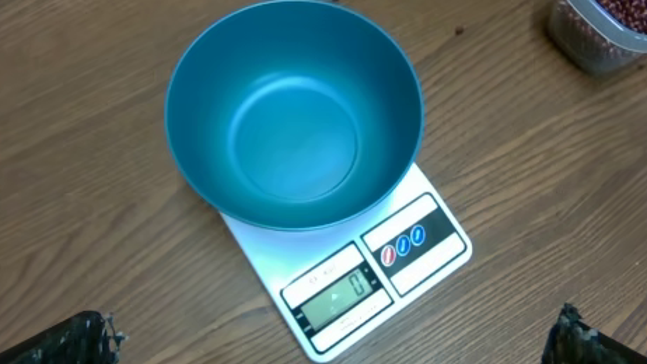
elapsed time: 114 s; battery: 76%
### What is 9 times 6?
54

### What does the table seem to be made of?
It seems to be made of wood, or something with a wood-grain finish.

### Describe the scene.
A blue bowl sits on a white digital kitchen scale on a brown wood-grain surface. A clear container of small dark red beans or similar bits is partly visible at the top right. Two dark gripper fingertips show at the bottom corners.

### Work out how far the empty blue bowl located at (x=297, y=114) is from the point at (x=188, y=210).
4.7 inches

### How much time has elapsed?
114 seconds have elapsed.

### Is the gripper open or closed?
Wide open

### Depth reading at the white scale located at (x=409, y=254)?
13.7 inches

